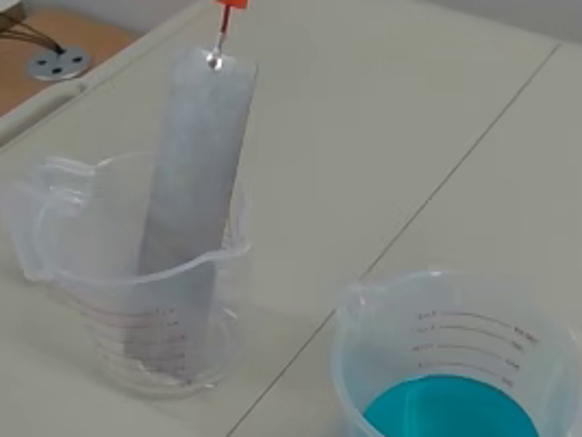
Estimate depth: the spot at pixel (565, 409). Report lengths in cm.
30 cm
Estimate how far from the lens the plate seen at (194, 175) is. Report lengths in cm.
40 cm
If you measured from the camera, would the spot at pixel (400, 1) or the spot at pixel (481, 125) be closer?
the spot at pixel (481, 125)
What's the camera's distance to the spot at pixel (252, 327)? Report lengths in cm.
45 cm
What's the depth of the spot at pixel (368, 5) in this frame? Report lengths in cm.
70 cm
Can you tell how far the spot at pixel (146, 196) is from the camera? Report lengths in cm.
42 cm
